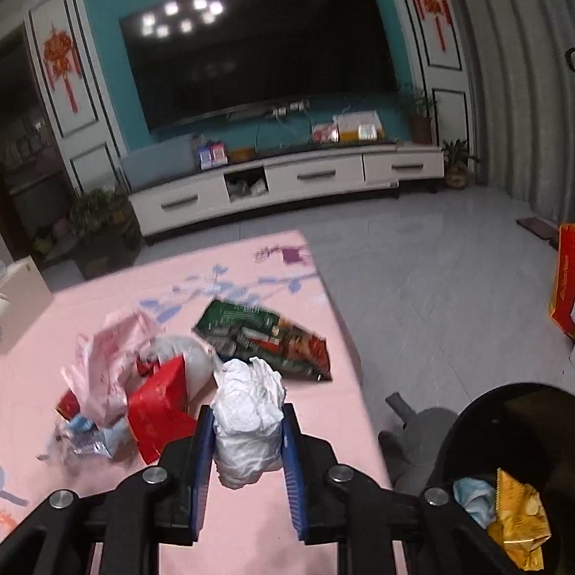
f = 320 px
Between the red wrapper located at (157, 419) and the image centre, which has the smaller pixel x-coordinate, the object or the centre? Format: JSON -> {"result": "the object"}
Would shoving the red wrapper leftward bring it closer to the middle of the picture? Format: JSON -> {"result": "no"}
